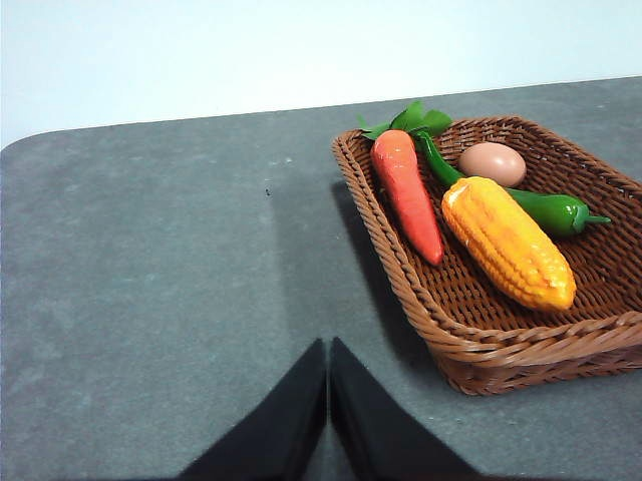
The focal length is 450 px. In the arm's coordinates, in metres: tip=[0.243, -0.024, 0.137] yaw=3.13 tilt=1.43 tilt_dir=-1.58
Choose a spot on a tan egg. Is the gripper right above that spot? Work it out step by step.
Tan egg: at (493, 163)
Going straight down, the gripper lands: below the picture
Error right in the picture ≈ 0.143 m
Error up in the picture ≈ 0.294 m
Picture right, in the arm's axes = (cos(yaw), sin(yaw)) = (cos(3.13), sin(3.13)) = (-1.000, 0.012)
Picture up, in the arm's axes = (-sin(yaw), cos(yaw)) = (-0.012, -1.000)
Move = error right × picture right + error up × picture up = 0.143 × (-1.000, 0.012) + 0.294 × (-0.012, -1.000) = (-0.147, -0.292) m
Goal = tip + move = (0.243, -0.024) + (-0.147, -0.292) = (0.096, -0.316) m
Length of the move = √((-0.147)² + (-0.292)²) = 0.327 m
Lined up (within 0.02 m)? 0.327 ≥ 0.02, so no
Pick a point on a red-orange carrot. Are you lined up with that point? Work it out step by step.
Red-orange carrot: at (410, 190)
Going straight down, the gripper lands: below the picture
Error right in the picture ≈ 0.062 m
Error up in the picture ≈ 0.244 m
Picture right, in the arm's axes = (cos(yaw), sin(yaw)) = (cos(3.13), sin(3.13)) = (-1.000, 0.012)
Picture up, in the arm's axes = (-sin(yaw), cos(yaw)) = (-0.012, -1.000)
Move = error right × picture right + error up × picture up = 0.062 × (-1.000, 0.012) + 0.244 × (-0.012, -1.000) = (-0.065, -0.243) m
Goal = tip + move = (0.243, -0.024) + (-0.065, -0.243) = (0.178, -0.267) m
Length of the move = √((-0.065)² + (-0.243)²) = 0.252 m
Lined up (within 0.02 m)? 0.252 ≥ 0.02, so no
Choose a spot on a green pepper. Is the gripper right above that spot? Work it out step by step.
Green pepper: at (542, 208)
Going straight down, the gripper lands: below the picture
Error right in the picture ≈ 0.156 m
Error up in the picture ≈ 0.220 m
Picture right, in the arm's axes = (cos(yaw), sin(yaw)) = (cos(3.13), sin(3.13)) = (-1.000, 0.012)
Picture up, in the arm's axes = (-sin(yaw), cos(yaw)) = (-0.012, -1.000)
Move = error right × picture right + error up × picture up = 0.156 × (-1.000, 0.012) + 0.220 × (-0.012, -1.000) = (-0.159, -0.218) m
Goal = tip + move = (0.243, -0.024) + (-0.159, -0.218) = (0.084, -0.242) m
Length of the move = √((-0.159)² + (-0.218)²) = 0.270 m
Lined up (within 0.02 m)? 0.270 ≥ 0.02, so no
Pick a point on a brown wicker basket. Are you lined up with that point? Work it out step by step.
Brown wicker basket: at (402, 270)
Going straight down, the gripper lands: below the picture
Error right in the picture ≈ 0.037 m
Error up in the picture ≈ 0.117 m
Picture right, in the arm's axes = (cos(yaw), sin(yaw)) = (cos(3.13), sin(3.13)) = (-1.000, 0.012)
Picture up, in the arm's axes = (-sin(yaw), cos(yaw)) = (-0.012, -1.000)
Move = error right × picture right + error up × picture up = 0.037 × (-1.000, 0.012) + 0.117 × (-0.012, -1.000) = (-0.038, -0.117) m
Goal = tip + move = (0.243, -0.024) + (-0.038, -0.117) = (0.205, -0.141) m
Length of the move = √((-0.038)² + (-0.117)²) = 0.123 m
Lined up (within 0.02 m)? 0.123 ≥ 0.02, so no
